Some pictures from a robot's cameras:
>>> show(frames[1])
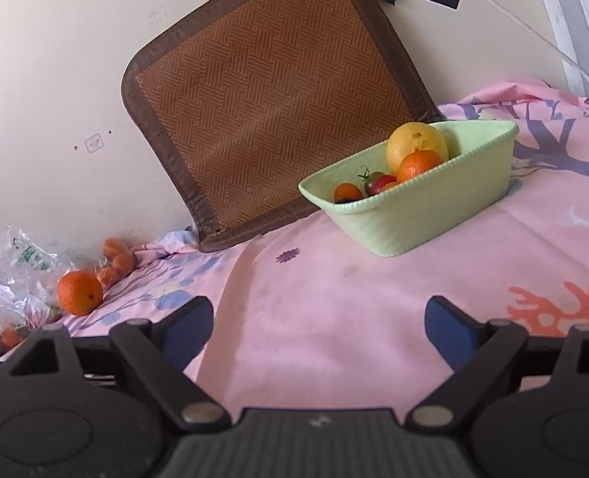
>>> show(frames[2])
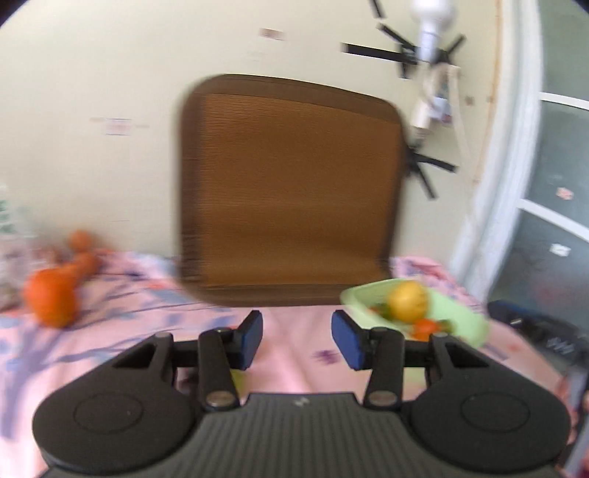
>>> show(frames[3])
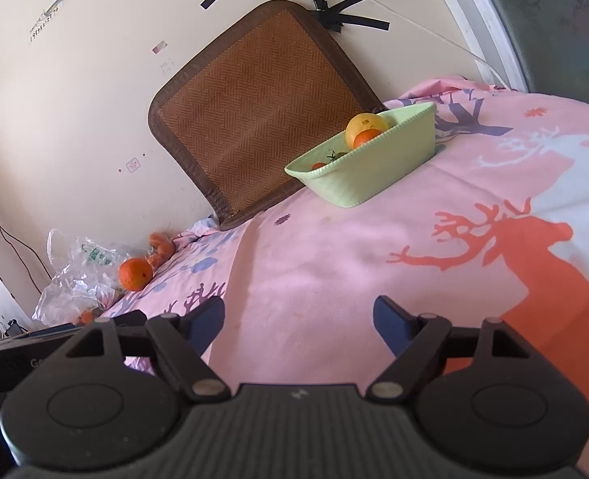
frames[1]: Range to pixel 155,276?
526 millimetres.

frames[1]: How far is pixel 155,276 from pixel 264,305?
Just about 280 millimetres.

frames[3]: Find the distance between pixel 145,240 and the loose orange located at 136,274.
Just about 204 millimetres.

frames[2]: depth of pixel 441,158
Depth: 515 millimetres.

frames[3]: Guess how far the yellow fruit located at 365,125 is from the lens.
It's roughly 374 millimetres from the lens.

